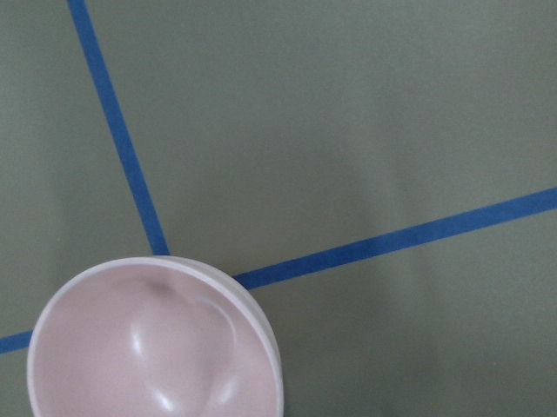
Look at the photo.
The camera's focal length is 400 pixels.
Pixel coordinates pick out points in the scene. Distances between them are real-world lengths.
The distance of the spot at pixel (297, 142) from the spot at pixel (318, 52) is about 0.05 metres.
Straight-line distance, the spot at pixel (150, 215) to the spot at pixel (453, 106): 0.18 metres.
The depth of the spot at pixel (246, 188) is 0.22 metres.
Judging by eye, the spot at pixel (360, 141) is 0.21 metres from the camera.
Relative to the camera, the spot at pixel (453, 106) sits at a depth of 0.20 metres.
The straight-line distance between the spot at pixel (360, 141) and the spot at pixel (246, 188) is 0.07 metres.
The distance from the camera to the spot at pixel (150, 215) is 0.24 metres.
